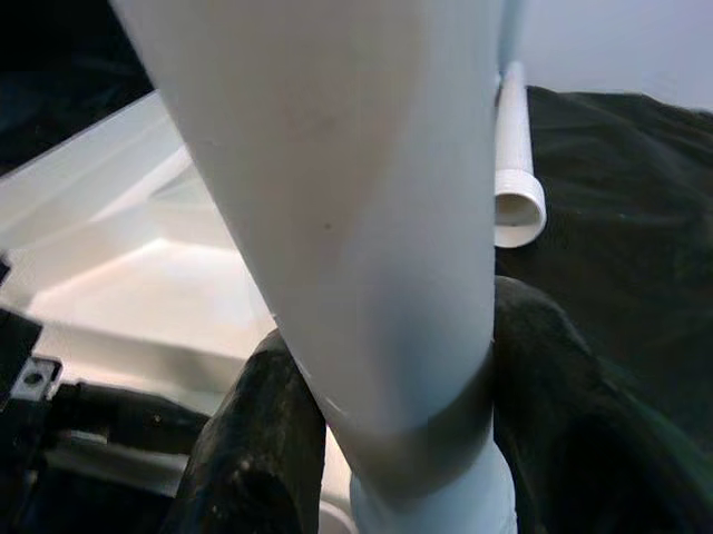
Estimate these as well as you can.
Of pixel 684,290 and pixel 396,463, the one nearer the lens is pixel 396,463.
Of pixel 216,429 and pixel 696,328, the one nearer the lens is pixel 216,429.
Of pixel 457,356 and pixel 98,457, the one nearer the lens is pixel 457,356.
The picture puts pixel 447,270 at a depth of 5 centimetres.
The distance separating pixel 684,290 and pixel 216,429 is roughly 36 centimetres.
